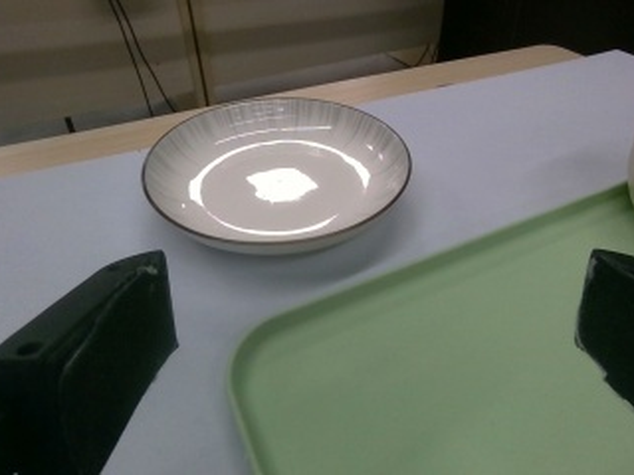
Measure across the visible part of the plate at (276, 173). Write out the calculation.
Actual size: about 17.5 cm
Edge pixels: (143, 176), (409, 176)
Size in pixels = 409 - 143 = 266 px
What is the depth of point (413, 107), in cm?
41.8
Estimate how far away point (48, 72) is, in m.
1.195
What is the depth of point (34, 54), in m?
1.157
